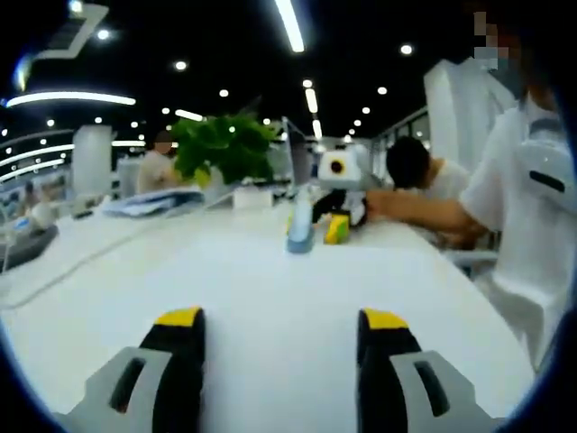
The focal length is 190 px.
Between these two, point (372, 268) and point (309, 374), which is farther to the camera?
point (372, 268)

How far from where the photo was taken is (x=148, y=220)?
35.3 cm

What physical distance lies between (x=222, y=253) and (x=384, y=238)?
0.237 metres

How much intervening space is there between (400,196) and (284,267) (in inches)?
12.21

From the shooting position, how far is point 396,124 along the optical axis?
4.348m

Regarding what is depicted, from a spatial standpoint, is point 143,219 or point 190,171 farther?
point 190,171

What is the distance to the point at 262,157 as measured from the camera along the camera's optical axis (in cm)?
46.4

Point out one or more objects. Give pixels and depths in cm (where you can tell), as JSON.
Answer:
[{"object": "table", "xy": [270, 280], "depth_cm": 16.8}, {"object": "cable", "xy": [59, 276]}, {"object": "punch", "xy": [299, 229], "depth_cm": 20.3}, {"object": "green potted plant", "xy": [221, 144], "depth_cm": 38.1}]

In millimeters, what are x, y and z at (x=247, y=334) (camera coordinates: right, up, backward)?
(-26, -69, -104)

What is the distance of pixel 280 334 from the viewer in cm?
10.6

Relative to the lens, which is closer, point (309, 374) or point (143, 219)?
point (309, 374)

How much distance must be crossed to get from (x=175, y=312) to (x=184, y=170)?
47.6 centimetres

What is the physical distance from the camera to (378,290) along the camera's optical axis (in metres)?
0.147

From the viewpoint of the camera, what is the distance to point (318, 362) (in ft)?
0.277

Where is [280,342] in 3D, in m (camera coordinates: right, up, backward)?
(-0.005, -0.071, -0.099)

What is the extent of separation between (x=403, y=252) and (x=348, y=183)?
0.145 meters

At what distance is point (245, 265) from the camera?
0.632 feet

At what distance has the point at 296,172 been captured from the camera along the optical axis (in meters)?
0.604
